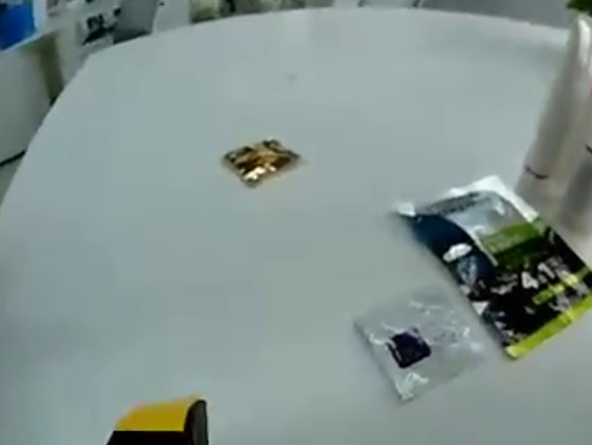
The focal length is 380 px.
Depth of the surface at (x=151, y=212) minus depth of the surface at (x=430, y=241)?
It's 0.055 m deeper.
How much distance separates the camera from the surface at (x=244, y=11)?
Close to 3.714 m.
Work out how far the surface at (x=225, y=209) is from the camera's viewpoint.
Estimated at 0.323 m.
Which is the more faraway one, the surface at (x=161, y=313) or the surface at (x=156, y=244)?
The more distant is the surface at (x=156, y=244).
